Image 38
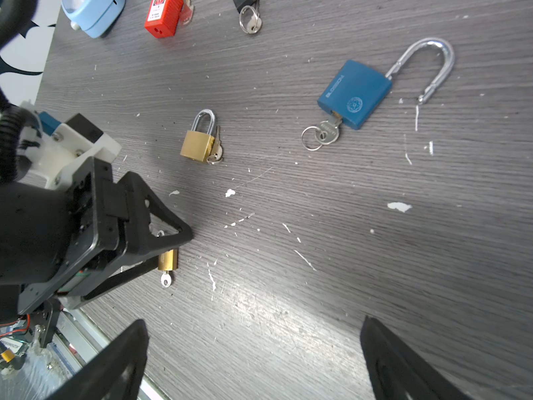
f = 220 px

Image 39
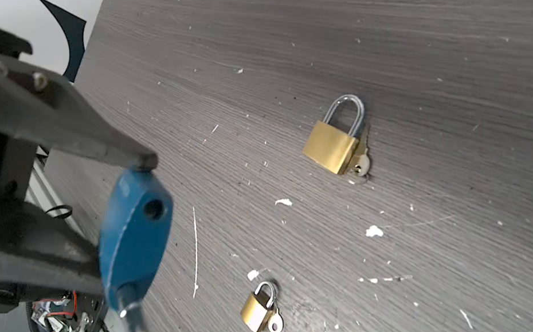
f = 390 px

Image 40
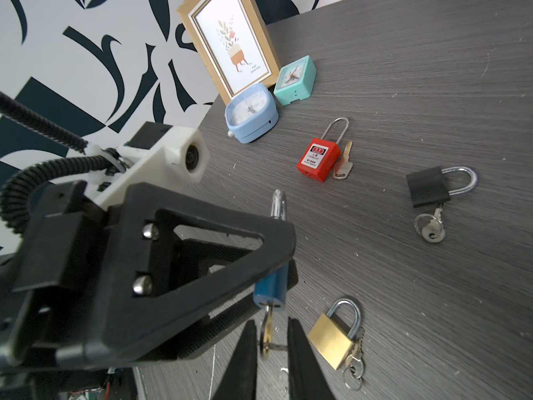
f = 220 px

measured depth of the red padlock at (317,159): 28cm
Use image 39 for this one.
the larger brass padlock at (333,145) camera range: 28cm
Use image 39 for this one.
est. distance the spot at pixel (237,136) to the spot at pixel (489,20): 21cm
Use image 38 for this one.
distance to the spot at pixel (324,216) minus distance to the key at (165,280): -6cm
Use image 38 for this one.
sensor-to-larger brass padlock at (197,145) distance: 23cm
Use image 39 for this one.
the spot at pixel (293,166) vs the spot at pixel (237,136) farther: the spot at pixel (237,136)
